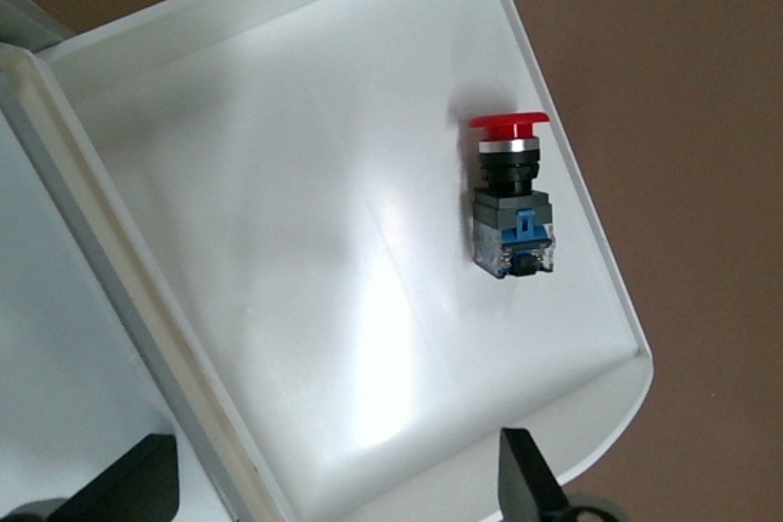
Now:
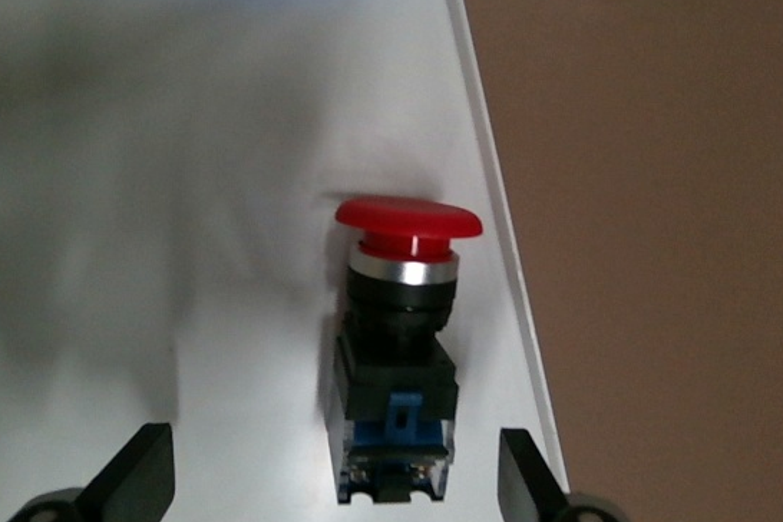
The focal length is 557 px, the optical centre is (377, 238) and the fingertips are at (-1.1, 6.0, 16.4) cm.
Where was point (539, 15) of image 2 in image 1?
out of view
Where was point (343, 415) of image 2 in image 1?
[493, 229]
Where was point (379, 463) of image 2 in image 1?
[516, 254]
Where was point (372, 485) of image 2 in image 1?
[513, 267]
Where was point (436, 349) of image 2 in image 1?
[533, 190]
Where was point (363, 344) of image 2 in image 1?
[497, 189]
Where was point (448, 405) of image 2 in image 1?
[547, 215]
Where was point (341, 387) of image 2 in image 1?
[485, 220]
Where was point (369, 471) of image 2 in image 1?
[511, 259]
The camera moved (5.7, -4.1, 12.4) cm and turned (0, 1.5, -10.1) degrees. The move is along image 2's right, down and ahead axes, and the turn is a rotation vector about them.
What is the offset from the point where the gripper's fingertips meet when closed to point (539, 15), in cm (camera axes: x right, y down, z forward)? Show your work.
Match in image 1: out of view, so can't triangulate
Depth by eye ≈ 31.7 cm
Right of the camera ≈ 9.3 cm
Down from the camera ≈ -12.9 cm
Offset = (right, down, depth) - fingertips = (9.3, -12.9, 31.7) - (-1.1, 6.0, 16.4) = (10.4, -18.9, 15.3) cm
Between the fingers? no
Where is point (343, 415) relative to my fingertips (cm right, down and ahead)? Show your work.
Match in image 1: (493, 229)
Lens distortion: small
Corrected for the turn = (493, 229) rotated by (0, -1.5, 10.1) degrees = (478, 248)
Parallax in y = 248 - 415 = -167 px
Pixels from centre = 248 - 238 = 10 px
Depth = (focal length * move down - pixels from centre * move ahead) / parallax = (557 * (-4.1) - 10 * 12.4) / (-167) = (-2283.7 - 124) / (-167) = -2407.7 / (-167) = 14.4 cm
Right of the camera = (x - centre x) * depth / focal length = (343 - 377) * 14.4 / 557 = -0.9 cm
Down from the camera = (y - centre y) * depth / focal length = (415 - 238) * 14.4 / 557 = 4.6 cm
Offset = (right, down, depth) - fingertips = (-0.9, 4.6, 14.4) - (-1.1, 6.0, 16.4) = (0.2, -1.4, -2.0) cm
Between the fingers? maybe
